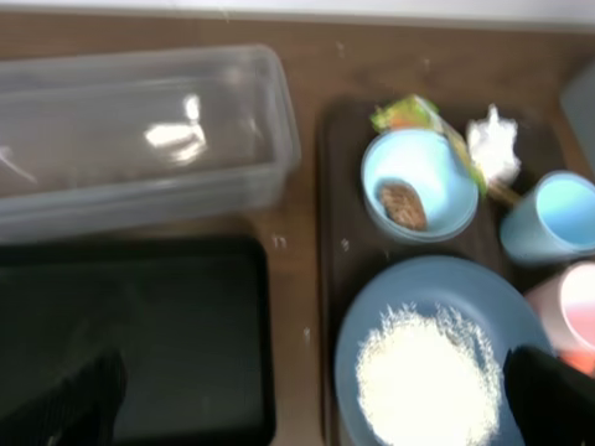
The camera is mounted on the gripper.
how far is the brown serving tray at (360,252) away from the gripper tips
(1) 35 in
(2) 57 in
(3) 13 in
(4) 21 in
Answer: 3
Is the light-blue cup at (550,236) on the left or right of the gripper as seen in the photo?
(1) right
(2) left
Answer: 1
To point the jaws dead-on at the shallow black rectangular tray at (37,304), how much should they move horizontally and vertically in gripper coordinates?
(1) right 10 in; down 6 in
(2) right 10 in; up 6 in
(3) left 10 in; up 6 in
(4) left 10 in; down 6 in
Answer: 4
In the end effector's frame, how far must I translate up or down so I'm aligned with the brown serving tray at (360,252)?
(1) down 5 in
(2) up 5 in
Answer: 1
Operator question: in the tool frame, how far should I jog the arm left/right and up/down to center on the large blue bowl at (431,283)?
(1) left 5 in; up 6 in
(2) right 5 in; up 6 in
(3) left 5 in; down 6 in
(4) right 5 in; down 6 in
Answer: 4
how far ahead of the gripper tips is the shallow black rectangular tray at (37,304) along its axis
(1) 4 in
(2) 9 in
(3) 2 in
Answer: 2
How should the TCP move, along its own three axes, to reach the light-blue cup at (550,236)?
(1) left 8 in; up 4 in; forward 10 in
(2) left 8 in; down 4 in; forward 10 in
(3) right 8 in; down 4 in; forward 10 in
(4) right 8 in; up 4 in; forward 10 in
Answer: 3
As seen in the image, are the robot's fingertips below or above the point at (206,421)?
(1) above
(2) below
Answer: 1
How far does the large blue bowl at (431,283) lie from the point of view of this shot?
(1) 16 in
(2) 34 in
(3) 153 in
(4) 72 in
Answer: 1
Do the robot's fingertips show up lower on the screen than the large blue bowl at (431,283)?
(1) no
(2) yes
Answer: 2
